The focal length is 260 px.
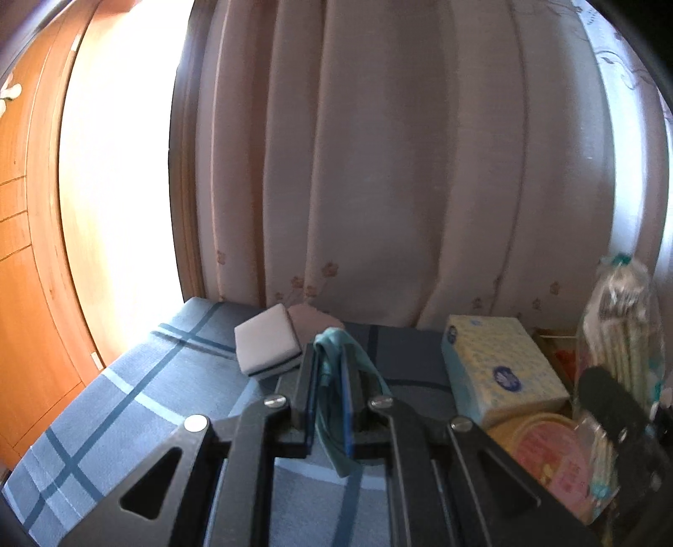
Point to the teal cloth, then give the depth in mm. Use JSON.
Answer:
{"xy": [334, 370], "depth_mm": 102}

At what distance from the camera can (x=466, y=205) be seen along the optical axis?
0.737ft

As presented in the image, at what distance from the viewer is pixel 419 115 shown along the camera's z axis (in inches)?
7.97

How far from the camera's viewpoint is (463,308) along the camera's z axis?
0.937 feet

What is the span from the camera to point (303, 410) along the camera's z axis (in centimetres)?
7.1

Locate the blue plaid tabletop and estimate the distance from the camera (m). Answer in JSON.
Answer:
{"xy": [126, 399], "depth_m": 0.168}

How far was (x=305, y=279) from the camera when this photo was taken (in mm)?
300

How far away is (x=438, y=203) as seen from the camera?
24.3cm

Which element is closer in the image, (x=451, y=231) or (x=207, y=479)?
(x=207, y=479)

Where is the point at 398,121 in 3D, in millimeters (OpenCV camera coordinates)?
(67, -159, 204)

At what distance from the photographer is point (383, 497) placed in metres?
0.125

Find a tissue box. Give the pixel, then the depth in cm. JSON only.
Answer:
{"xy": [500, 370], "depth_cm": 16.4}

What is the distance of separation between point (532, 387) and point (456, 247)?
161 mm

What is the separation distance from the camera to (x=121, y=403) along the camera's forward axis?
0.532 feet

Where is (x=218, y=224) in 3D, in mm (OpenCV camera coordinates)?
(-131, -74, 281)

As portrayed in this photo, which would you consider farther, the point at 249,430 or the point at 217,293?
the point at 217,293

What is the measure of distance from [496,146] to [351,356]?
0.249 metres

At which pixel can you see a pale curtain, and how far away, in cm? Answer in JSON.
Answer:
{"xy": [378, 168], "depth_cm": 22.7}

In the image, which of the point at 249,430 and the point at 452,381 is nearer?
the point at 249,430

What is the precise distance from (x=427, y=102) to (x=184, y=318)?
0.381 meters

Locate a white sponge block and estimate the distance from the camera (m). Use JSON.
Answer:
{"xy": [266, 342], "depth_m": 0.216}

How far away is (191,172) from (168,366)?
279 mm
